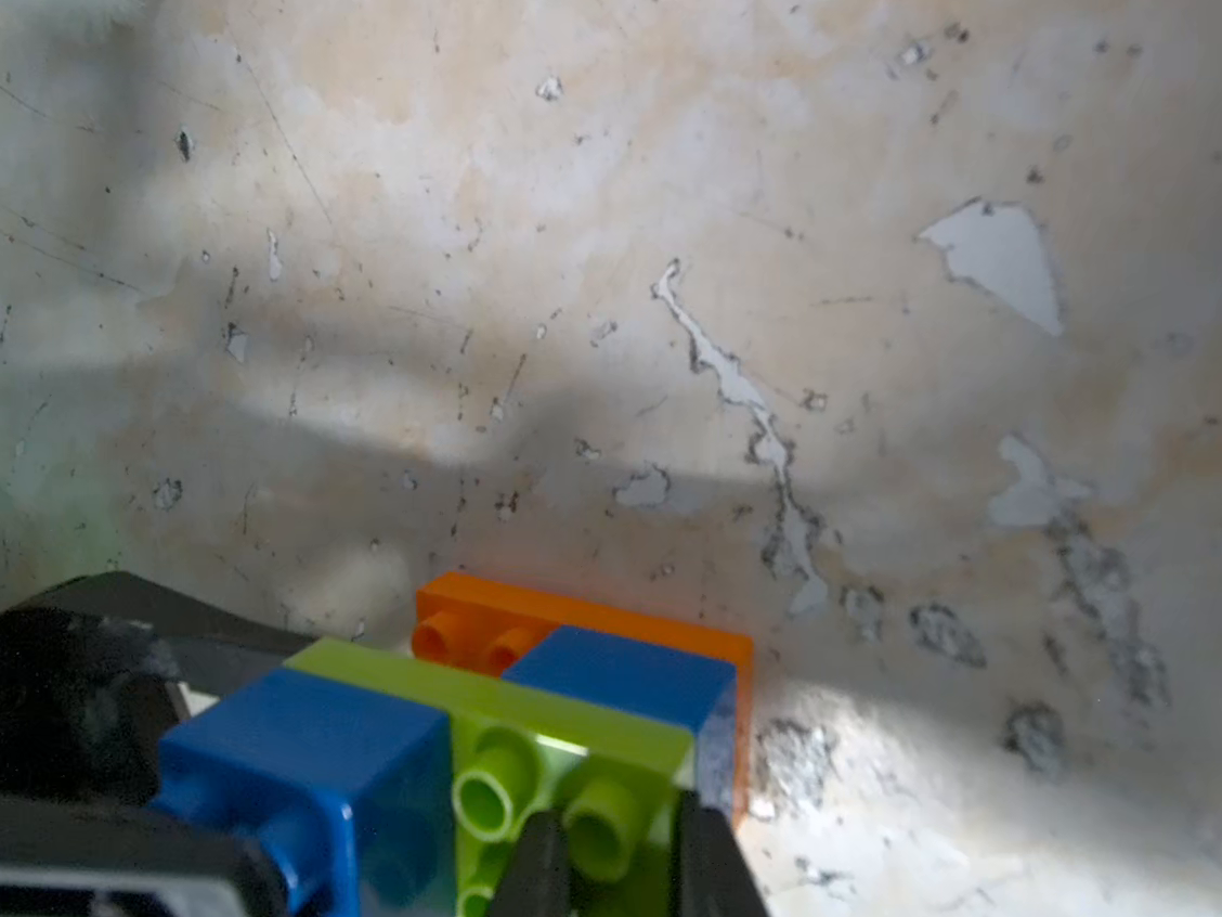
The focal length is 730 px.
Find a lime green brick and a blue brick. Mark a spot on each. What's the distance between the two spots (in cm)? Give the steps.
Lime green brick: pixel (583, 760), depth ≈ 8.8 cm
Blue brick: pixel (308, 764), depth ≈ 8.9 cm
Gap across the image ≈ 3.4 cm
Depth gap = 8.9 - 8.8 = 0.1 cm
Distance = √(gap across the image² + depth gap²) = √(3.4² + 0.1²) = 3.4 cm
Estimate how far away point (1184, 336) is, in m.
0.08
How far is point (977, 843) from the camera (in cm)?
10.0
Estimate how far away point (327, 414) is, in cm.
14.3
